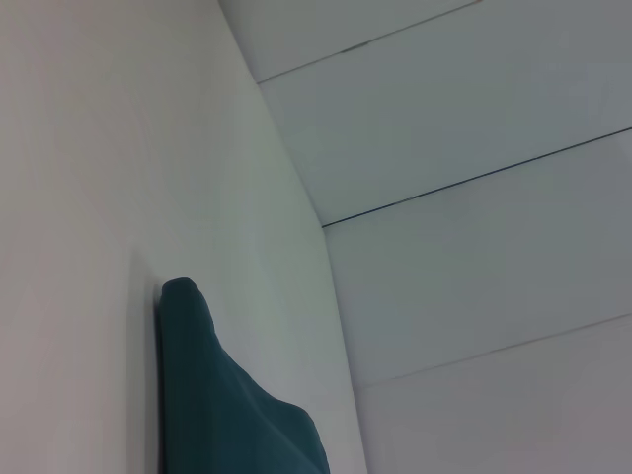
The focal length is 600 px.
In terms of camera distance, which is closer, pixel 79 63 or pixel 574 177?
pixel 79 63

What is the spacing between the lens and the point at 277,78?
96.8 cm

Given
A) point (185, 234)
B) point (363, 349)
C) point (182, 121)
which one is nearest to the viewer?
point (185, 234)

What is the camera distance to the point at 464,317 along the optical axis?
103.3 cm

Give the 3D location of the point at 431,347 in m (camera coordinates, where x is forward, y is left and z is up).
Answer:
(1.024, -0.206, -0.180)

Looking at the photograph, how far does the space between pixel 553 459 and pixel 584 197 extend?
0.47 metres

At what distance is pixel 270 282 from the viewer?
67.2 cm

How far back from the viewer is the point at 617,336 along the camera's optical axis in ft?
3.04

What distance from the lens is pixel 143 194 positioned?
39.8cm

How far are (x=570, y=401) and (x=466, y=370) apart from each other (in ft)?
0.51

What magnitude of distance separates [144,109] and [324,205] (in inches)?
30.34

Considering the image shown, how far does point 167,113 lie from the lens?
498mm

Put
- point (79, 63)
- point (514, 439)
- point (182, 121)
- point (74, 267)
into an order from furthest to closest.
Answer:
point (514, 439) > point (182, 121) > point (79, 63) > point (74, 267)

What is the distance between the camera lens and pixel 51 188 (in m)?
0.29

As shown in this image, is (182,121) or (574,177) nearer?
(182,121)

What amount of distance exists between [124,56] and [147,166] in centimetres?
8.9

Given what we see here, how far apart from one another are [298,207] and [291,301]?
11.93 inches

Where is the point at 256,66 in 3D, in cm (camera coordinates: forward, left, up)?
(94.4, 8.3, 27.3)

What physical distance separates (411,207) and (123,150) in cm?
87.7

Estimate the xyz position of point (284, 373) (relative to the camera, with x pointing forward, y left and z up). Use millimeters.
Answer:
(617, 25, -136)

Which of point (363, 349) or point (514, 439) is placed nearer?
point (514, 439)

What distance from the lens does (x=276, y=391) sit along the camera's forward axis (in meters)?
0.56

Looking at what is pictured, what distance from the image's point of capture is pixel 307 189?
1161 millimetres
